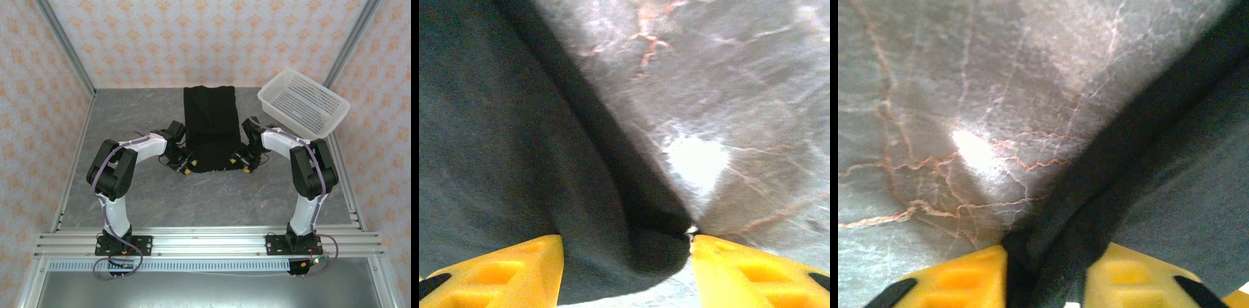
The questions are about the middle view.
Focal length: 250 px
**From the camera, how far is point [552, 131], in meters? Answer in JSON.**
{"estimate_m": 0.077}

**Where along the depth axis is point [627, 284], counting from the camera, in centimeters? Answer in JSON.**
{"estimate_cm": 10.7}

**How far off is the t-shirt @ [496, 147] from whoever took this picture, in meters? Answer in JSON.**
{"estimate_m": 0.086}

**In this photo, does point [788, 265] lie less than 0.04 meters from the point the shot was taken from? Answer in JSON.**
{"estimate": false}

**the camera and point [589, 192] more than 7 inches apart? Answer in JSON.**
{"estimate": false}

